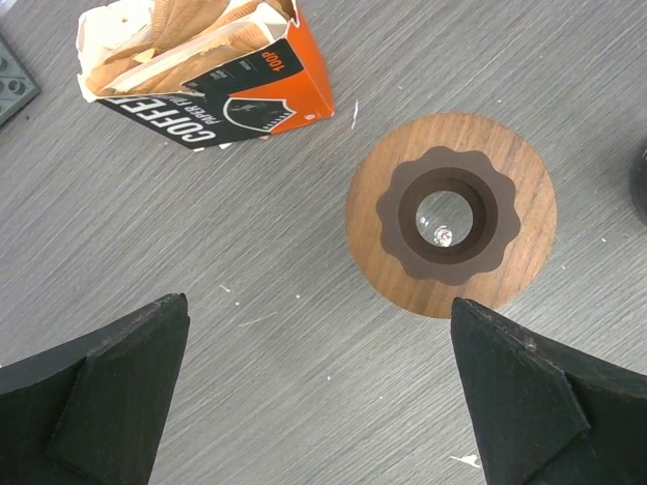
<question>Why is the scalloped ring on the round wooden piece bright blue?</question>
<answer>It isn't blue; it's brown.</answer>
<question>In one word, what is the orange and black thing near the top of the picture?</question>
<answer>Box</answer>
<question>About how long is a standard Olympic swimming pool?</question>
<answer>50 metres</answer>
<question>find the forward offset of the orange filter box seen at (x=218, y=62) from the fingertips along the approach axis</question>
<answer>0.166 m.</answer>
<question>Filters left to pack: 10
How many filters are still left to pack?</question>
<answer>There are 10 filters left to pack.</answer>
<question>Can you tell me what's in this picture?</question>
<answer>A gripper's two dark fingers reach over a grey wood-grain surface holding an open box of coffee filter papers and a round wooden piece with a brown scalloped ring on it.</answer>
